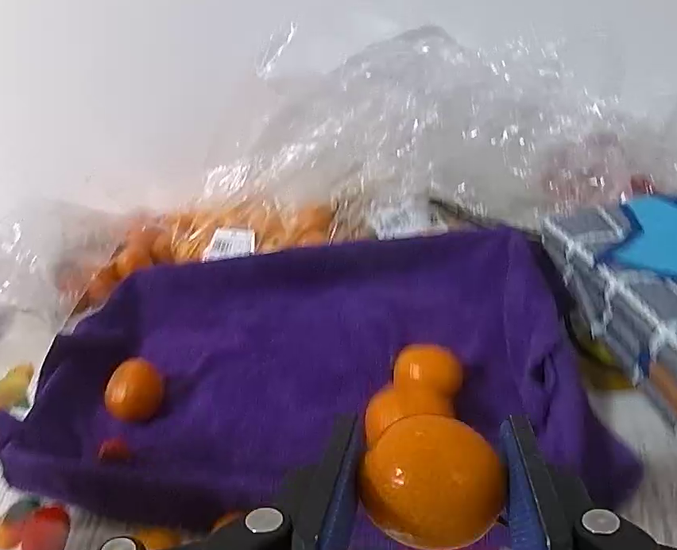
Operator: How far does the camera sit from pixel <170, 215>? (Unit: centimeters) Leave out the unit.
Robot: 51.8
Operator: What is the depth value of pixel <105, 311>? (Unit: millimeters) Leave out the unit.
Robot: 371
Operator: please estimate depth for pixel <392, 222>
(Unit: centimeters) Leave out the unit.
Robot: 37.7
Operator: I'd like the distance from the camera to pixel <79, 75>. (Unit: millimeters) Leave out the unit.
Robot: 487
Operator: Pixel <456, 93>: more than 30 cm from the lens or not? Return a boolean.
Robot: true
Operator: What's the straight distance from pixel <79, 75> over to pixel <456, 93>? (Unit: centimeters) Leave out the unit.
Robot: 43.0
